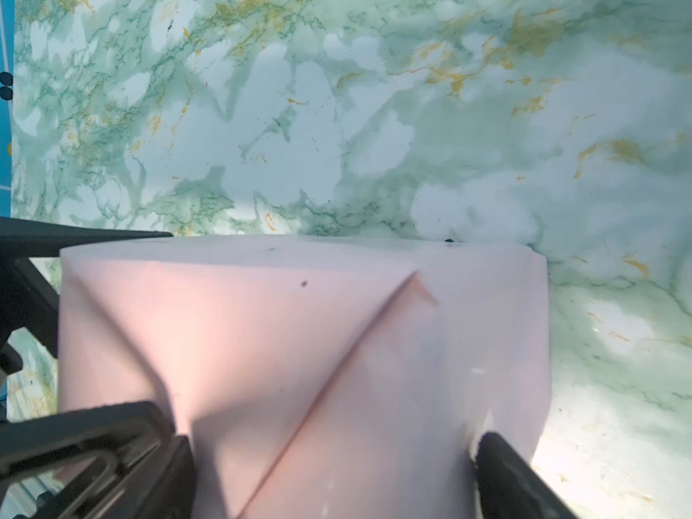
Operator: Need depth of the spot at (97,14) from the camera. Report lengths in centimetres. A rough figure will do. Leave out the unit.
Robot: 34
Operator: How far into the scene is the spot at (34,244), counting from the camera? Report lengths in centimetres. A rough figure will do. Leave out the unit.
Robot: 14
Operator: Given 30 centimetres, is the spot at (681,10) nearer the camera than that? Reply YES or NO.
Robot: YES
